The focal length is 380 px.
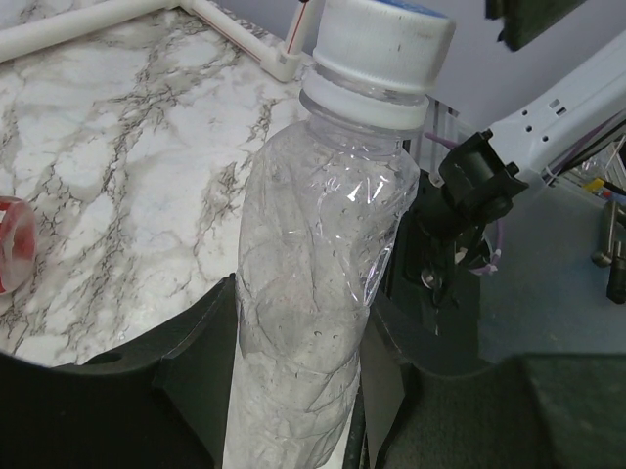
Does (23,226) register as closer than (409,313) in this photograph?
Yes

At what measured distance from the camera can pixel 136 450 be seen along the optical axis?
63mm

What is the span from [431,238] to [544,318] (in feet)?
0.651

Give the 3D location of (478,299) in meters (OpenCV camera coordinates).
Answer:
(0.211, 0.078, 0.496)

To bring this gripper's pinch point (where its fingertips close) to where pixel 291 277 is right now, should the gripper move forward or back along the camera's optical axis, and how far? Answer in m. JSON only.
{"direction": "back", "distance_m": 0.039}

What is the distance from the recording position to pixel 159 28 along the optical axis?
1.734 ft

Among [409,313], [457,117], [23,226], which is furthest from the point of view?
[457,117]

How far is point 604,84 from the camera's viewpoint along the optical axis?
332mm

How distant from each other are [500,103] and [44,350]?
0.737 meters

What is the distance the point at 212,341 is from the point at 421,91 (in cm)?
8.0

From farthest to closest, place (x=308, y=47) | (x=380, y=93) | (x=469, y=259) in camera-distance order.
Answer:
(x=308, y=47) → (x=469, y=259) → (x=380, y=93)

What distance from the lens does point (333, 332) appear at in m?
0.113

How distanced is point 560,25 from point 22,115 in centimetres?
71.3

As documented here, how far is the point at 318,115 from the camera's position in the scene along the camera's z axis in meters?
0.093

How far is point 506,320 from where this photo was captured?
494 millimetres

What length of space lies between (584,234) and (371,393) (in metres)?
0.738

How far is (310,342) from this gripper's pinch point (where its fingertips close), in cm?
3.7

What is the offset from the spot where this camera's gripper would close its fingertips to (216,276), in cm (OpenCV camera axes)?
(-9.1, 1.7, 22.5)

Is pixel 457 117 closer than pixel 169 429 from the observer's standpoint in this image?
No

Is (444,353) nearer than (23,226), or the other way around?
(444,353)

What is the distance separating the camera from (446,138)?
26.20 inches

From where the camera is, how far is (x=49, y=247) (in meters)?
0.328

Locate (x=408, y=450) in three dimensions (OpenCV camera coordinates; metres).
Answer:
(0.017, 0.039, 0.070)

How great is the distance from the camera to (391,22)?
7.4 cm

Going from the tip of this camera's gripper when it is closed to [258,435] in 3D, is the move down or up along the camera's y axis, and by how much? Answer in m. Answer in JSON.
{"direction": "down", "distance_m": 0.055}

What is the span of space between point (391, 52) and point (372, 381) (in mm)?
82

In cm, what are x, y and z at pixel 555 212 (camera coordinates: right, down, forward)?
(42.7, -4.8, 68.0)
